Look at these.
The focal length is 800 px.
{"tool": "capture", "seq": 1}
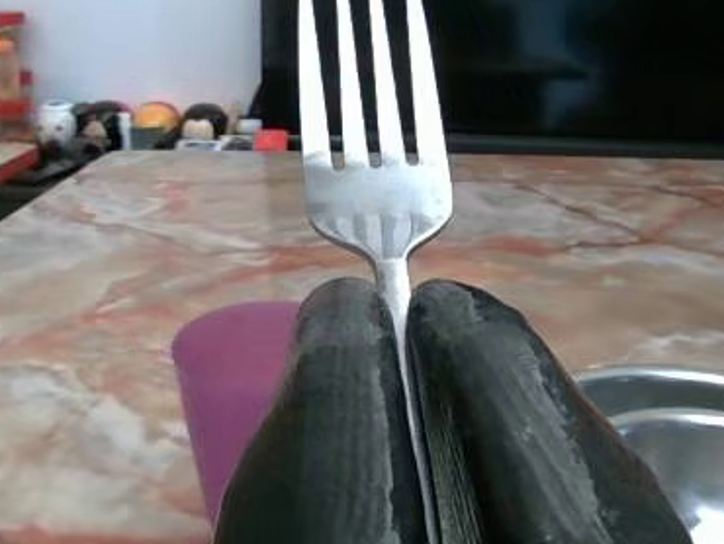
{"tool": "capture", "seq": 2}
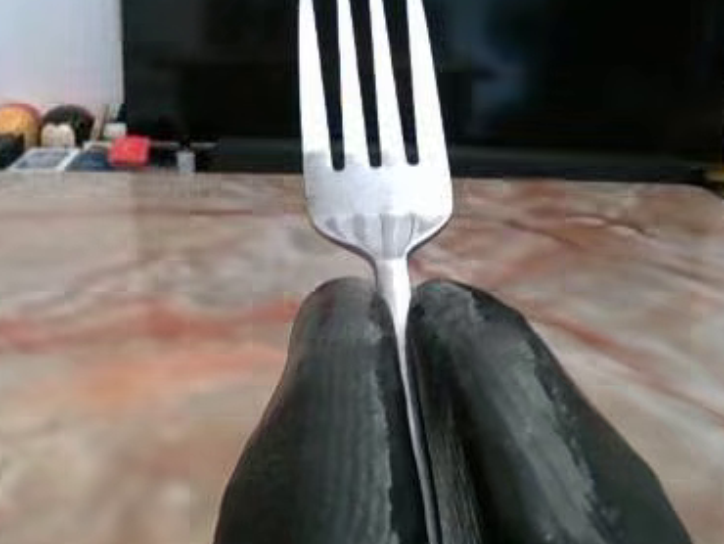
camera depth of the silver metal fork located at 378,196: 12.4 cm
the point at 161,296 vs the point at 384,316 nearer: the point at 384,316
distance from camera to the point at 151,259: 59.3 cm
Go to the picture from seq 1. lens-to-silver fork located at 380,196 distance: 12.6 cm
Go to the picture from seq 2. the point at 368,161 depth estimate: 12.9 cm
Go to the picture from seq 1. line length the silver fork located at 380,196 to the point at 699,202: 76.9 cm
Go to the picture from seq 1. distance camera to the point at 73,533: 31.3 cm
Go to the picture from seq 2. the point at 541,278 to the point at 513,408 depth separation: 51.1 cm
